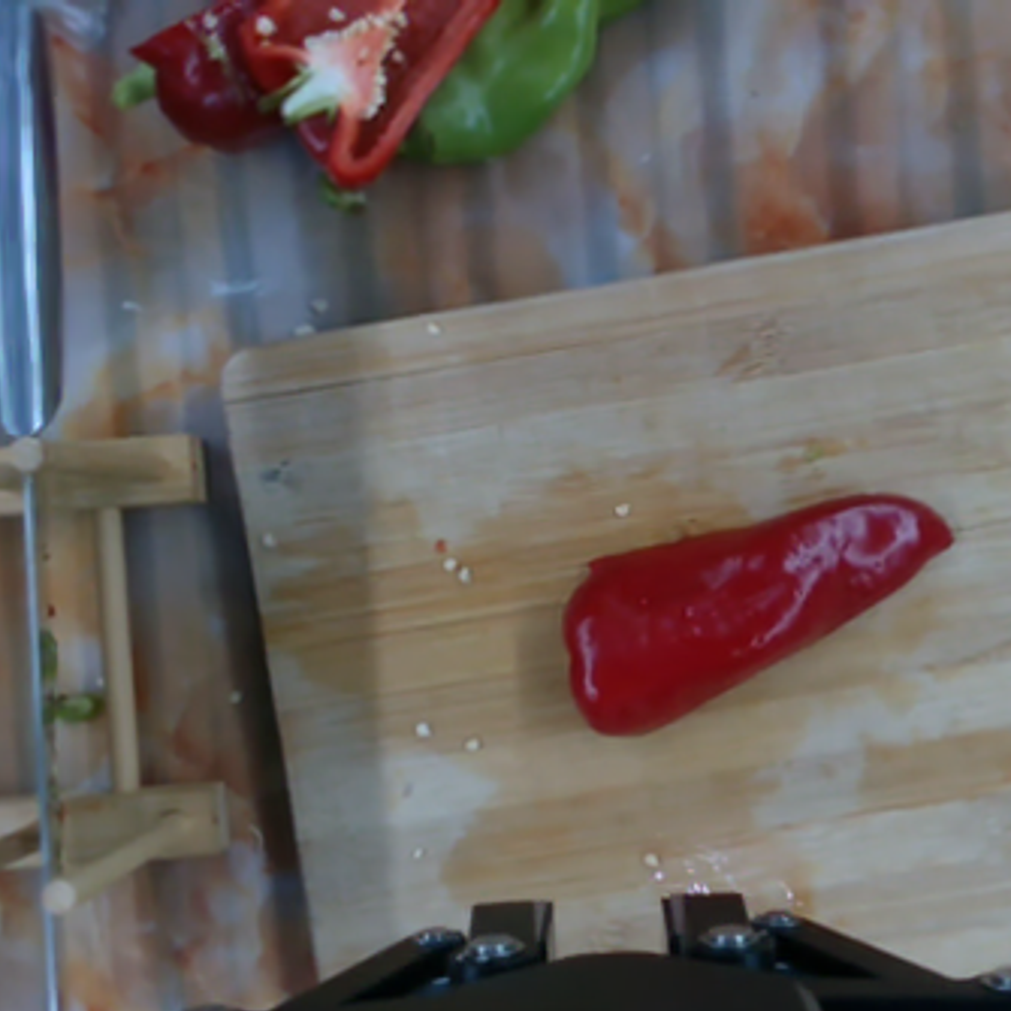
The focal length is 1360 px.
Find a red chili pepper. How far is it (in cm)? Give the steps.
Location: (695, 608)
Edges: (570, 659), (915, 572)
Size in the image = √((915 - 570)² + (659 - 572)²) = 356 px
Real size ≈ 11.0 cm
Depth = focal length × real size / size in the image = 1360 × 11.0 / 356 = 42.0 cm
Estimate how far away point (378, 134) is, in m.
0.408
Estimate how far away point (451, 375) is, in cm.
43.5
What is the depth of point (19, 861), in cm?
44.0
